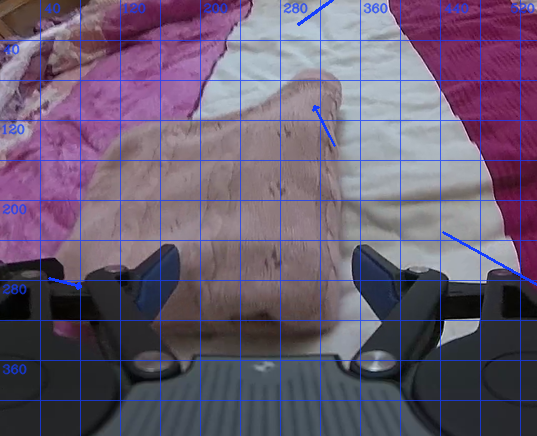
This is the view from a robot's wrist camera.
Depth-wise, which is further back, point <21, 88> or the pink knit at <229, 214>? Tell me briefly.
Looks like point <21, 88>.
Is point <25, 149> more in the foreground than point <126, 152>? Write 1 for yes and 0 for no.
0
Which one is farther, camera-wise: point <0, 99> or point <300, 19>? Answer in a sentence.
That would be point <0, 99>.
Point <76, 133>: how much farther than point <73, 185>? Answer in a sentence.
Depth difference is 11.8 cm.
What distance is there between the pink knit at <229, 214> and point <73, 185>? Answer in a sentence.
My estimate is 29.4 cm.
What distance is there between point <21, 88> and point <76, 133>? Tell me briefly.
Straight line: 50.3 cm.
